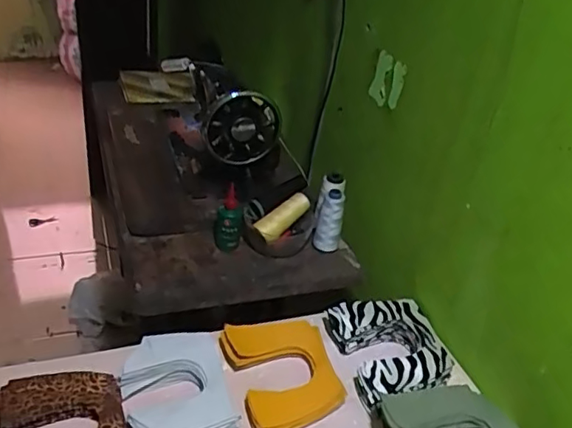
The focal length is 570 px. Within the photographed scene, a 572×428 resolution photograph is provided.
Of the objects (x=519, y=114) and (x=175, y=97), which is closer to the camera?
(x=519, y=114)

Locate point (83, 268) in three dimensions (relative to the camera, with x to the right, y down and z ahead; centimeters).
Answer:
(-76.7, 20.8, 214.6)

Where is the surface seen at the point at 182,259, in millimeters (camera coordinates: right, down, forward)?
(-174, 76, 956)

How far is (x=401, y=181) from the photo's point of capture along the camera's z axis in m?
0.956

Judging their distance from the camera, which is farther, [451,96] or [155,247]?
[155,247]

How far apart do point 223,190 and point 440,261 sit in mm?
420

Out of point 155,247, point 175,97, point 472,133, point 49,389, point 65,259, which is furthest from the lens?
point 65,259

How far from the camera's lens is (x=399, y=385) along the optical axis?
72.6 centimetres

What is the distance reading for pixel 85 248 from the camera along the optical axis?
2142 mm

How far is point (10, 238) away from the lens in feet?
7.148

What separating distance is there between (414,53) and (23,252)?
174.1 centimetres

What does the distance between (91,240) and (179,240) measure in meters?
1.281

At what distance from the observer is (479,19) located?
0.739 metres

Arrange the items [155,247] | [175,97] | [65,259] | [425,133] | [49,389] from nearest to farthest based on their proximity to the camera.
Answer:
[49,389] → [425,133] → [155,247] → [175,97] → [65,259]

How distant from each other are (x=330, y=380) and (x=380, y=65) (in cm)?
53.8

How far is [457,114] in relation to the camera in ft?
2.627

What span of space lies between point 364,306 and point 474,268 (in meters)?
0.164

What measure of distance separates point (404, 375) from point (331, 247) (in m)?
0.330

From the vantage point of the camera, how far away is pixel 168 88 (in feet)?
5.024

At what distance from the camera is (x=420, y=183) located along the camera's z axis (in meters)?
0.903

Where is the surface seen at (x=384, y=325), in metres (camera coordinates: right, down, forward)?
(0.141, 0.159, 0.812)

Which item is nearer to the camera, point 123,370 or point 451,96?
point 123,370

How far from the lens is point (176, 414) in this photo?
2.163ft
